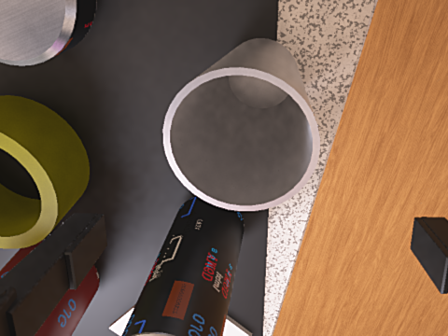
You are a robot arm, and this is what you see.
| point-to-point distance the can @ (191, 274)–the cup @ (244, 130) | 8.9cm |
| depth of the cup @ (244, 130) | 25.2cm |
| the spot at (121, 5) distance from lens | 26.5cm |
| viewer distance to the can @ (191, 274) | 24.4cm |
| the spot at (226, 41) distance from the spot at (121, 5) | 6.7cm |
